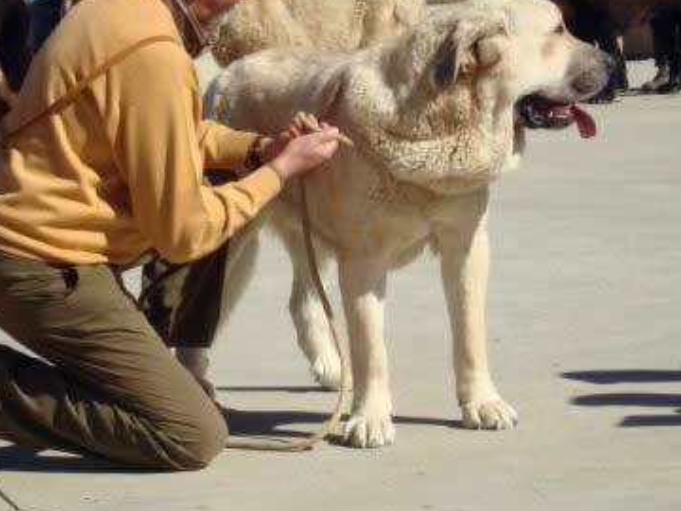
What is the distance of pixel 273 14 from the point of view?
9140mm

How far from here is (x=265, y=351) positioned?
7031mm

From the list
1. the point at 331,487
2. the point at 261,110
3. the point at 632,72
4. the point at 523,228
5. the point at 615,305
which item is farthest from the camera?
the point at 632,72

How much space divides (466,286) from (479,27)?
2.54 ft

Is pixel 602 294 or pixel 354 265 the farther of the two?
pixel 602 294

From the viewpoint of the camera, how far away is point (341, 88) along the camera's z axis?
573 centimetres

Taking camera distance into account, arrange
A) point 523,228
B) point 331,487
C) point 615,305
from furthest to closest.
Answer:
point 523,228 → point 615,305 → point 331,487

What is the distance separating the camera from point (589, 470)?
5310 mm

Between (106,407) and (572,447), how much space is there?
1.29 meters

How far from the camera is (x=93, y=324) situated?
539cm

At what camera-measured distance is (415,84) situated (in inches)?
218

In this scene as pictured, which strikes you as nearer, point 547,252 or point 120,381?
point 120,381

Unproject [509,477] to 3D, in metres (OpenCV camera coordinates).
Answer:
(0.45, 0.59, 5.27)

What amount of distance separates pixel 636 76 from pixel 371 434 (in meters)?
11.5

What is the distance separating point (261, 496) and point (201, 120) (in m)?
1.16

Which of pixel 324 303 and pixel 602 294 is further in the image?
pixel 602 294

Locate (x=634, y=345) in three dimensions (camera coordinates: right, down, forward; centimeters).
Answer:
(100, 31, 676)

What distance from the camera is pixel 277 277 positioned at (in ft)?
27.6

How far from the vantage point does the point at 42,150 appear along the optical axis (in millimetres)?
5401

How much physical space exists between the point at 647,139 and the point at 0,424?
7315 mm

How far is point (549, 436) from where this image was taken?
569 centimetres

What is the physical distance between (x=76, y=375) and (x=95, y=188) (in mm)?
525

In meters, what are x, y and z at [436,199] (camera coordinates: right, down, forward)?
(0.27, -0.16, 5.63)
